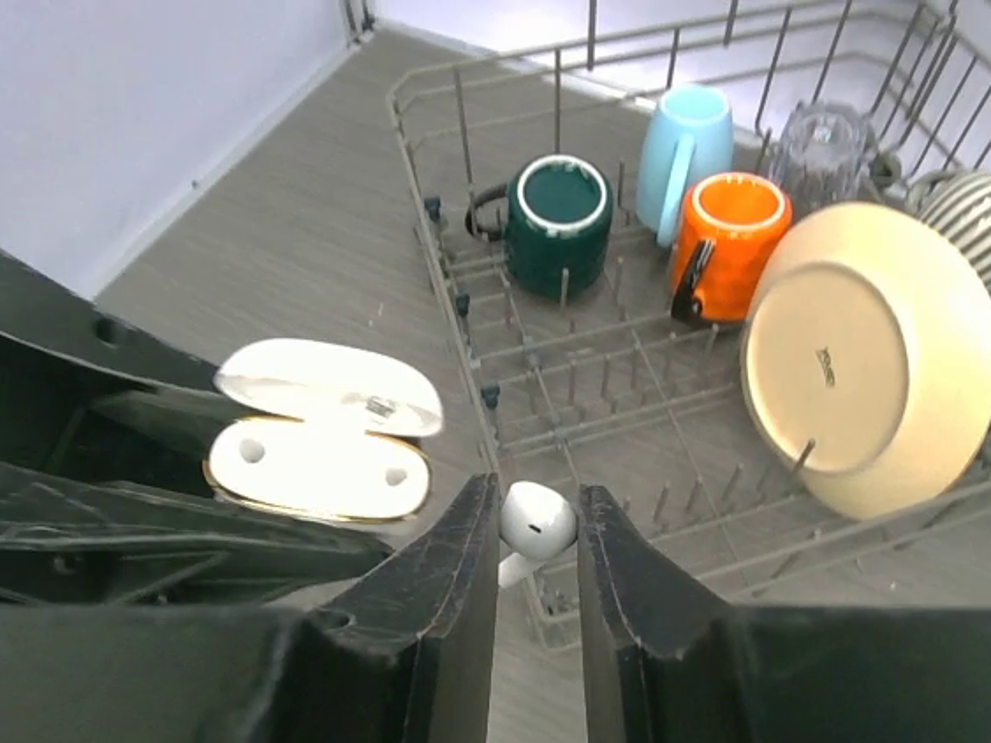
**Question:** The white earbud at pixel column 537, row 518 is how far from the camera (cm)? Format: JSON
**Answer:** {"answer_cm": 14.4}

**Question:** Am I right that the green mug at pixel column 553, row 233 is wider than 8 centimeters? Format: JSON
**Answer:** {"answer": true}

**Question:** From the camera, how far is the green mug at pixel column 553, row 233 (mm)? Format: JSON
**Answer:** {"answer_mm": 516}

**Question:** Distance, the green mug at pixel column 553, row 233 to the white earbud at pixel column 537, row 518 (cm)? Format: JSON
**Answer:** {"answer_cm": 40.5}

